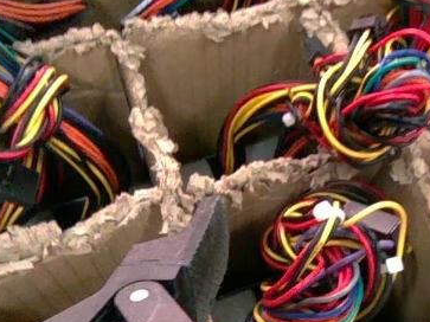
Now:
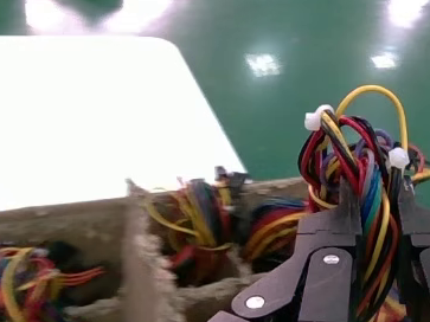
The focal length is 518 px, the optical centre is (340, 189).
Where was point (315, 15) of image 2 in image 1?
out of view
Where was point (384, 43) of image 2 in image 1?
out of view
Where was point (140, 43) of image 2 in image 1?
out of view
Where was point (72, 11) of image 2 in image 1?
out of view
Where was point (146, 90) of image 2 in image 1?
out of view
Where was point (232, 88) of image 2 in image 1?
out of view
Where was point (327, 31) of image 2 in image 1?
out of view
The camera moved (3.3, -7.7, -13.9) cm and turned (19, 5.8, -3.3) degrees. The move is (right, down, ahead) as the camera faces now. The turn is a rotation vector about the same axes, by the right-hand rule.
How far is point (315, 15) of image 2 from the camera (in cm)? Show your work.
Same point in image 1: out of view, so can't triangulate
Depth ≈ 272.9 cm
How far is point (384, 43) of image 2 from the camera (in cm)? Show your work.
Same point in image 1: out of view, so can't triangulate
Depth ≈ 275.4 cm
